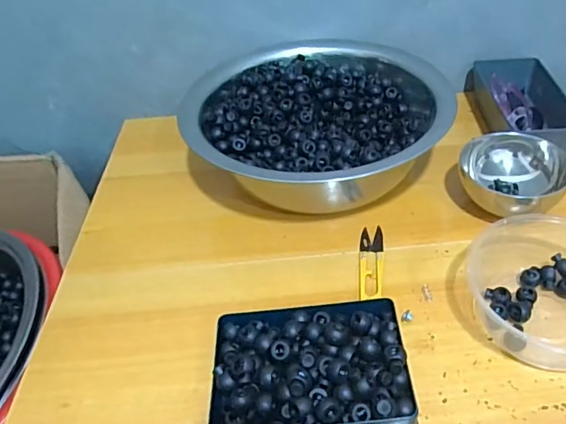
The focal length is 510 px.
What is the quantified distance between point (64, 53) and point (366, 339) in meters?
0.538

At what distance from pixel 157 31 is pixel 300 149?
0.269 metres

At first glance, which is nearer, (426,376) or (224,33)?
(426,376)

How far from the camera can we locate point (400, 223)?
20.59 inches

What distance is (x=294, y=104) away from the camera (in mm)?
571

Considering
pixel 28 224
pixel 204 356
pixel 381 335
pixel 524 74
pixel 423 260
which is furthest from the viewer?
pixel 28 224

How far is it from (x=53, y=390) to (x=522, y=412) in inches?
14.27

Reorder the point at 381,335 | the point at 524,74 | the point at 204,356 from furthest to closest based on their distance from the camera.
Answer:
1. the point at 524,74
2. the point at 204,356
3. the point at 381,335

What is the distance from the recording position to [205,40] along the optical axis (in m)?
0.667

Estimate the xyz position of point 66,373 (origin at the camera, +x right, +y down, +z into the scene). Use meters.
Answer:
(-0.174, 0.132, 0.435)

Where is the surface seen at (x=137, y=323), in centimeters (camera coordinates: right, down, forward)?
(-12.7, 10.0, 46.8)

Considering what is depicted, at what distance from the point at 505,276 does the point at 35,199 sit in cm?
64.7

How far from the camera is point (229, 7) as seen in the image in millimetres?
644

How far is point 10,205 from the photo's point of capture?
775 millimetres

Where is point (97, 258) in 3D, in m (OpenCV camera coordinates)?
(-0.185, 0.047, 0.540)

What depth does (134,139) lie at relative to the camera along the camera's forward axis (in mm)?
688

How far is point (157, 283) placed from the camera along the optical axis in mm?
507

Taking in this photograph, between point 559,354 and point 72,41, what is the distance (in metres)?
0.645

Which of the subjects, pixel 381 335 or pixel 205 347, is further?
pixel 205 347

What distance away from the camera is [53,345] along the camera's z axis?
18.08 inches

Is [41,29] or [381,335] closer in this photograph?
[381,335]

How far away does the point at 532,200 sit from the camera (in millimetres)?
480

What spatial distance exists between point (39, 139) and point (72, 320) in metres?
0.368
